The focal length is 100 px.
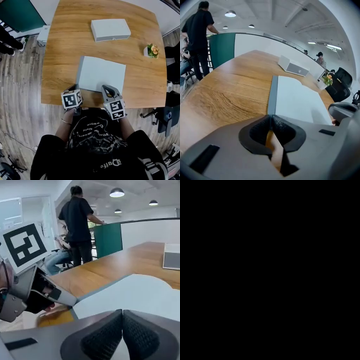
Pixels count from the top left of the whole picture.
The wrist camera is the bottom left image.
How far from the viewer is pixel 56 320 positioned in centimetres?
21.3

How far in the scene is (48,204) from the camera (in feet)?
10.336

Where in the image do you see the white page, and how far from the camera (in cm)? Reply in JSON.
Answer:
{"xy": [162, 298], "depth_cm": 17.1}

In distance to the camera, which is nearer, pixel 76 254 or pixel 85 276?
pixel 85 276

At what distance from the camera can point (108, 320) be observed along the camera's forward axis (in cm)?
8.5

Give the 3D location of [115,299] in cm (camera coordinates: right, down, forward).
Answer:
(5.7, 6.9, 21.9)

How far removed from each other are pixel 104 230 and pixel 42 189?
9.897ft

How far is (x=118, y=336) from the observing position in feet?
0.304

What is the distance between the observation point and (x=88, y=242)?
1550mm

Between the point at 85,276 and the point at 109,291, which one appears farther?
the point at 85,276

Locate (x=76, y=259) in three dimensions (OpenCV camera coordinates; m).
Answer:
(-0.240, -0.178, 1.769)

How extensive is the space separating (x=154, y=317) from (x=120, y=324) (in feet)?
0.123

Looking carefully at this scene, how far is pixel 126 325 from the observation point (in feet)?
0.296

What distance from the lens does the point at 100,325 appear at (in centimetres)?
7.7

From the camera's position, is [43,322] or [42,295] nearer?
[42,295]

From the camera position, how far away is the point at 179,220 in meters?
0.505

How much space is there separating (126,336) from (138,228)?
104.9 cm

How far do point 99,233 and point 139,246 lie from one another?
39.81 inches
